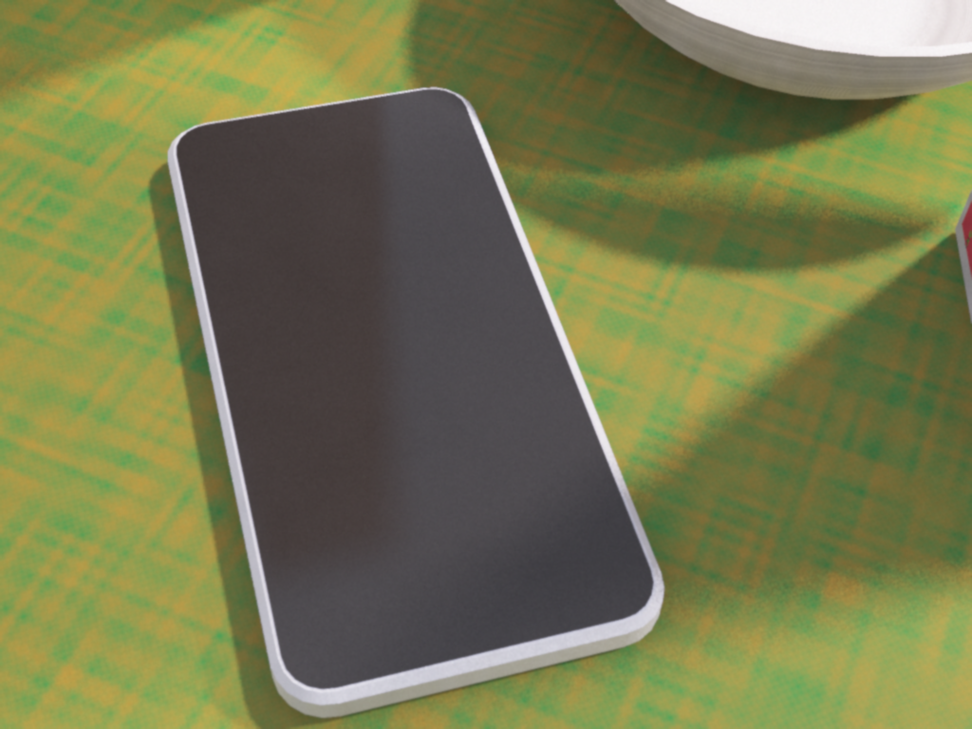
the phone seen at column 401, row 407 range from camera = 10.7 inches
width (the phone seen at column 401, row 407) = 2.7 inches
